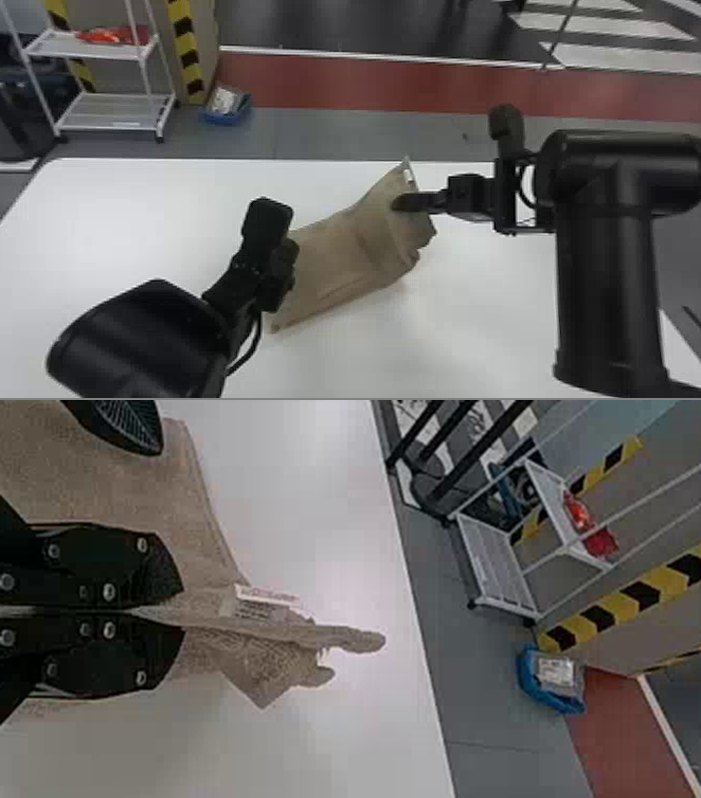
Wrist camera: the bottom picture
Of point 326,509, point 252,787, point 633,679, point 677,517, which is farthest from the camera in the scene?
point 633,679

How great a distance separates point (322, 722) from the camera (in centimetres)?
33.6

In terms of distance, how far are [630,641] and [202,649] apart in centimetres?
228.0

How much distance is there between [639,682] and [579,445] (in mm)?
1397

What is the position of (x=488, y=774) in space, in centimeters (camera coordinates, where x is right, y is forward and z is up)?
(48.0, 152.4, -61.6)

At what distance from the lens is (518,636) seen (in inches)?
82.85

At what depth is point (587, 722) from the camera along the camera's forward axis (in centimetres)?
202.8

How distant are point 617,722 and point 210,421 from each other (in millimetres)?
2391

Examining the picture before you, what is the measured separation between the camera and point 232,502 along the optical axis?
41.6 cm

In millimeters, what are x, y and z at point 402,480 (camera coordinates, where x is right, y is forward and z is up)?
(269, 2313, 621)

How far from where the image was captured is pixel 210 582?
1.093 ft

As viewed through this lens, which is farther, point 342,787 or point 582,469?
point 582,469

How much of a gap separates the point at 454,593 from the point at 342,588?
1.653 metres

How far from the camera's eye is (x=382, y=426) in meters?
2.568

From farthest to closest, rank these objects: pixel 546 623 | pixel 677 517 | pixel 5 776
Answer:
pixel 546 623 > pixel 677 517 > pixel 5 776

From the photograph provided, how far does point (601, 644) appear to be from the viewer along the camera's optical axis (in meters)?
2.095

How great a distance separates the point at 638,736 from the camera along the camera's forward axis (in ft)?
7.230

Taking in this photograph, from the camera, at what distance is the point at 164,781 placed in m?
0.253

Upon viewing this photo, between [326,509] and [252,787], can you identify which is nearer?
[252,787]

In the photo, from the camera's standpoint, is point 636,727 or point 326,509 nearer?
point 326,509

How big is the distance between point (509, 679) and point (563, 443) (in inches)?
50.36

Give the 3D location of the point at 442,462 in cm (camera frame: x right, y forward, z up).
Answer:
(54.5, 263.7, 81.3)

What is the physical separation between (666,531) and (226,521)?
184.8cm
